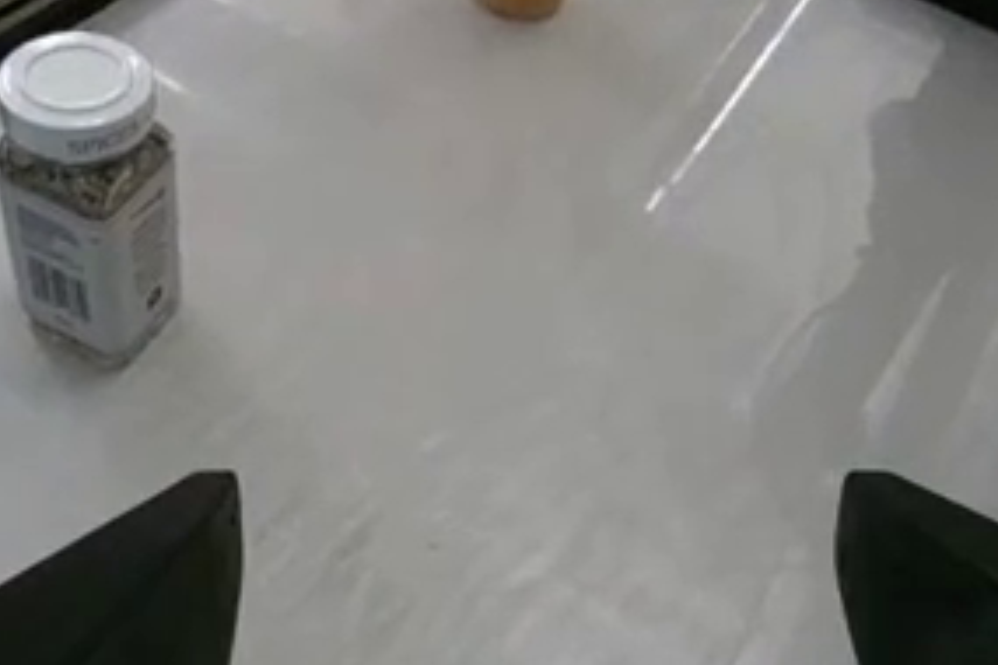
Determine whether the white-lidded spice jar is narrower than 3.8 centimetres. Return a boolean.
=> false
